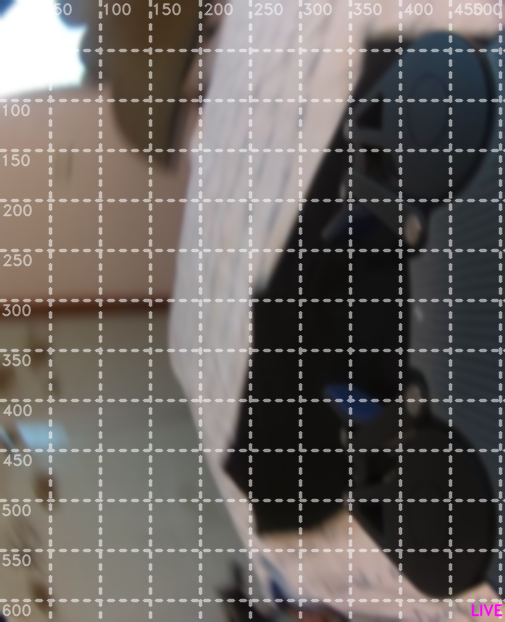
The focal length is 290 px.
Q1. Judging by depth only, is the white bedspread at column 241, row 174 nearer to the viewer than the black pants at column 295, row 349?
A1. no

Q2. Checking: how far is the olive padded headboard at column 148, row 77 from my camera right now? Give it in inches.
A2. around 35.8 inches

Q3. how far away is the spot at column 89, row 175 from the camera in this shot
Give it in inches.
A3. around 43.0 inches

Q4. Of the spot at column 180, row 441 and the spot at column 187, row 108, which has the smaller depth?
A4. the spot at column 180, row 441

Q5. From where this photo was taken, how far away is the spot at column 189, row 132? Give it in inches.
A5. around 46.1 inches

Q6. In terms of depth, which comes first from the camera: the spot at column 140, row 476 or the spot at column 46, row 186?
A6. the spot at column 140, row 476

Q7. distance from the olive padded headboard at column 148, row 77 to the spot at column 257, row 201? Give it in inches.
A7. around 47.0 inches

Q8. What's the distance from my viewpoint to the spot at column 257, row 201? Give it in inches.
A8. around 13.4 inches

